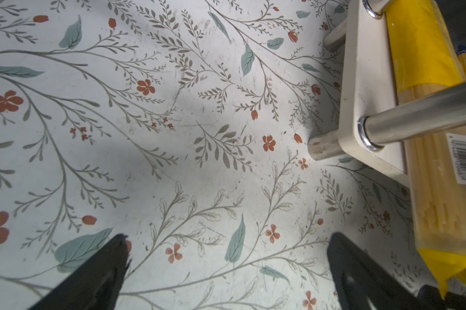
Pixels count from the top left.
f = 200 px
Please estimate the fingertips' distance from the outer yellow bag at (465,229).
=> approx. 16.6cm
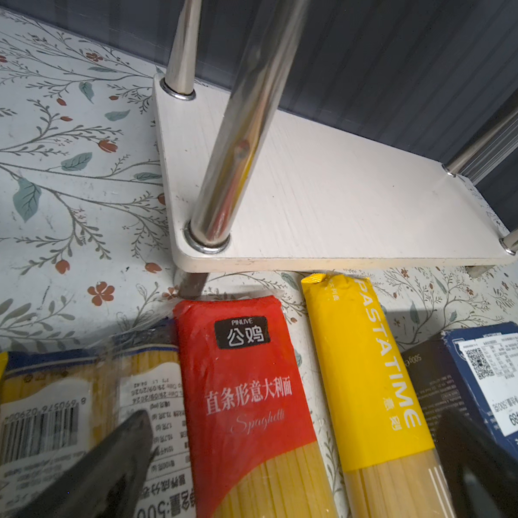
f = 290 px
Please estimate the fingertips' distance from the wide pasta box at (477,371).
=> approx. 20.2cm
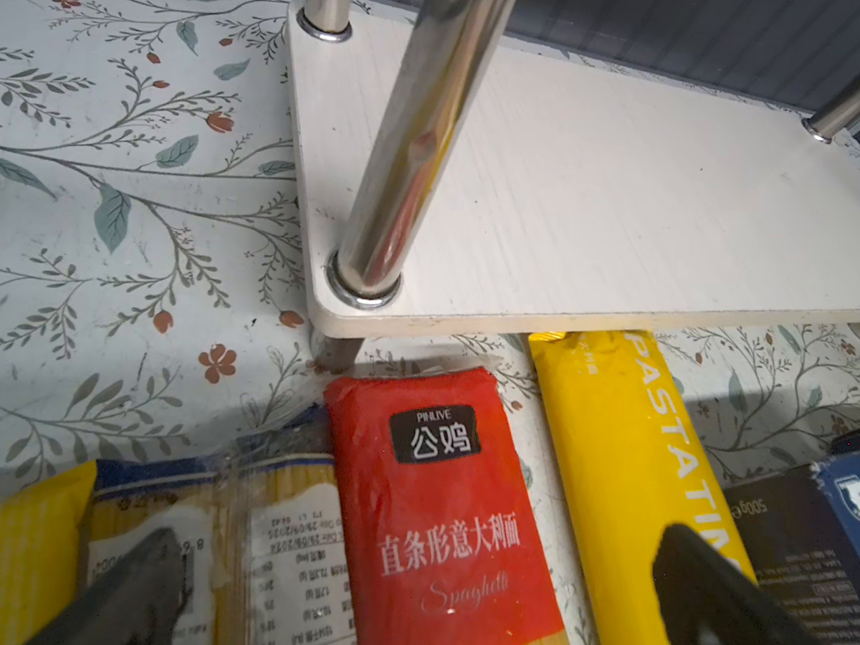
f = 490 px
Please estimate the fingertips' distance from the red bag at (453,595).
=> approx. 9.7cm
